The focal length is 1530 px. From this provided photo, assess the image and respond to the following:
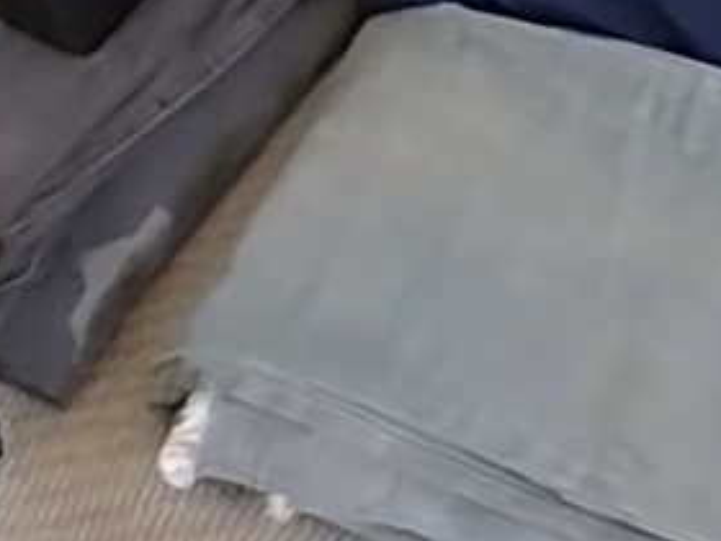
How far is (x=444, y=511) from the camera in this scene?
0.508 metres

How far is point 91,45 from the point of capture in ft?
1.991

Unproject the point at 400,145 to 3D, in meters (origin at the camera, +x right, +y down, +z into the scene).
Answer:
(0.015, -0.047, 0.576)

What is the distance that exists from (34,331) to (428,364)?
153 mm

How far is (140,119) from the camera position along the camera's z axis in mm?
606

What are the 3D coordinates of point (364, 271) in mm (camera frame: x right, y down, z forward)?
(2, 0, 555)

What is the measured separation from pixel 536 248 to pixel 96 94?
18.4 centimetres

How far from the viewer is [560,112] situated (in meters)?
0.572

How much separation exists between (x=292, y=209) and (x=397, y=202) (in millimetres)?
39

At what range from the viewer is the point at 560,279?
547 millimetres

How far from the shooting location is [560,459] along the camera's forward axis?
50.9 cm

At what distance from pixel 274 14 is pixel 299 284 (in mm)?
139

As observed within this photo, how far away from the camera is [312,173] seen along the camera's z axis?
57.9 cm

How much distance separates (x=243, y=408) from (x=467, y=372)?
3.04 inches

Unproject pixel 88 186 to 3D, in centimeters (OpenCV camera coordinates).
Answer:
(-10.2, -3.2, 58.8)

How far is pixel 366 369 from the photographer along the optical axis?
0.536m

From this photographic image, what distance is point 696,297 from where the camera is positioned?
1.752 ft
